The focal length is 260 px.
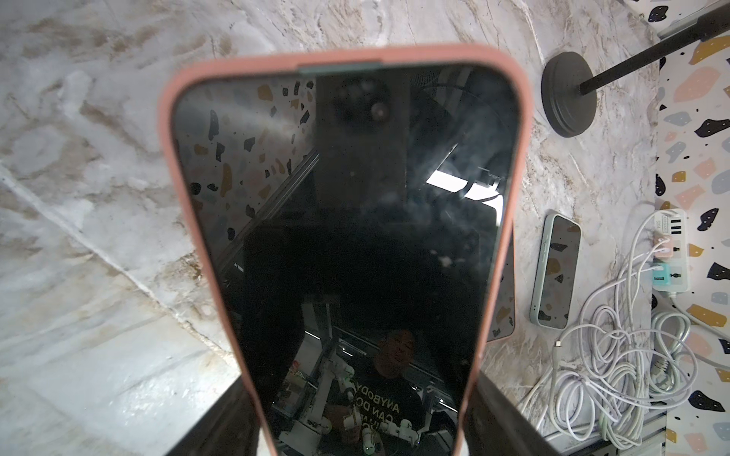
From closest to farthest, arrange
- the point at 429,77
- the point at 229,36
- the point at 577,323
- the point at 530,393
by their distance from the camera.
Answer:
the point at 429,77
the point at 229,36
the point at 530,393
the point at 577,323

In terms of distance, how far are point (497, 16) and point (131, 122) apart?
16.23 inches

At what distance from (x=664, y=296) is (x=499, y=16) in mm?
626

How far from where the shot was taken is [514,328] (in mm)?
325

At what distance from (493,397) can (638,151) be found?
2.176 feet

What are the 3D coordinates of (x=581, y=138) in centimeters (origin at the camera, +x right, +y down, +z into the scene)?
(34.8, -14.6, 40.3)

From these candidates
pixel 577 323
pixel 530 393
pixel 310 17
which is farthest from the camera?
pixel 577 323

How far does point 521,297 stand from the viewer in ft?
1.14

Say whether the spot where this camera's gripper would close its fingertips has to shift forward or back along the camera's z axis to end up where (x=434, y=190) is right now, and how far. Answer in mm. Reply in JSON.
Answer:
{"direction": "back", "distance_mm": 35}

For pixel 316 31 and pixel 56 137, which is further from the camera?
pixel 316 31

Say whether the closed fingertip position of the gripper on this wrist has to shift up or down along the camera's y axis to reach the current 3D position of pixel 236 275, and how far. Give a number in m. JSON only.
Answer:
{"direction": "up", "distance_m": 0.041}

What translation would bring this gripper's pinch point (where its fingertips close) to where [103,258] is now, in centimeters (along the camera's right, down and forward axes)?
(-17.4, -3.7, 7.8)

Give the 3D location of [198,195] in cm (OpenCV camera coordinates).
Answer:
(-3.8, -0.9, 6.0)

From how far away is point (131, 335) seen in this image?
0.587ft

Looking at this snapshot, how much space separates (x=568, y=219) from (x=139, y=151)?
497mm

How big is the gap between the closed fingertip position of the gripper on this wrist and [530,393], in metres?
0.38

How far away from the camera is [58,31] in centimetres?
16.4

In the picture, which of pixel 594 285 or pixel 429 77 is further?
pixel 594 285

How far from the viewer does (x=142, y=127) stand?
0.18 metres

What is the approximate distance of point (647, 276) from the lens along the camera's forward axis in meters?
0.49

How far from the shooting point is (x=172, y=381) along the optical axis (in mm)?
188

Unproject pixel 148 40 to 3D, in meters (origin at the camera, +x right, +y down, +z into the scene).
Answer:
(-0.151, -0.132, 0.183)

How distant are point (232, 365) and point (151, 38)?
0.773ft

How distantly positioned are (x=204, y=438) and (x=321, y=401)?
3.4 centimetres

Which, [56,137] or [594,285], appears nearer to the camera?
[56,137]

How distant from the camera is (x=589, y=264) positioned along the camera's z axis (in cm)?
41.3

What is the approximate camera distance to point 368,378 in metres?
0.08
